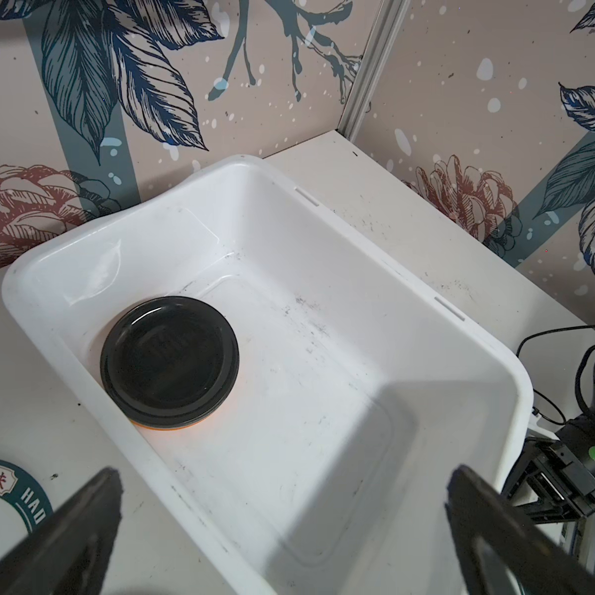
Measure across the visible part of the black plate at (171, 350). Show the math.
Actual size: about 15.1 cm
Edges: (128, 311), (212, 411)
Size in the image = sqrt((212 - 128)^2 + (411 - 311)^2) = 131 px
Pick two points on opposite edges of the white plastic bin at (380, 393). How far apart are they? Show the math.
Actual size: about 31.6 cm
Edges: (156, 493), (417, 278)
Size in the image = sqrt((417 - 156)^2 + (493 - 278)^2) = 338 px
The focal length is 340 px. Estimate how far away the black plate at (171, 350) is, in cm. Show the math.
Depth = focal length * actual size / size in the image = 340 * 15.1 / 131 = 39.2 cm
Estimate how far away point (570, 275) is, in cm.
67.7
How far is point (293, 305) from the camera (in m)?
0.497
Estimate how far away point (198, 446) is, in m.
0.370
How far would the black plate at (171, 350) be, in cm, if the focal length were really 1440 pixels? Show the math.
Depth = focal length * actual size / size in the image = 1440 * 15.1 / 131 = 166.0 cm
